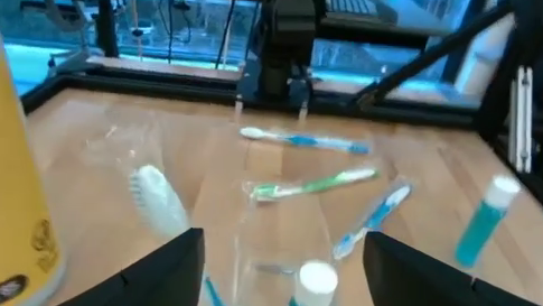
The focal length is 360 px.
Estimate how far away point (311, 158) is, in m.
0.50
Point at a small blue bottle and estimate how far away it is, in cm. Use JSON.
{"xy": [504, 189], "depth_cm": 31.2}
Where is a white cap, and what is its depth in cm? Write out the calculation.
Pixel: (317, 277)
Endpoints: (295, 280), (333, 292)
Size in the image = √((333 - 295)² + (292 - 280)²) = 40 px
Real size ≈ 2.2 cm
Distance from the camera = focal length · real size / size in the image = 360 · 2.2 / 40 = 19.8 cm
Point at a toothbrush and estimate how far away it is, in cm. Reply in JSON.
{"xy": [267, 191], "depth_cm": 43.0}
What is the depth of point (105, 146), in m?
0.49
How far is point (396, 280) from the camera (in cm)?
8.6
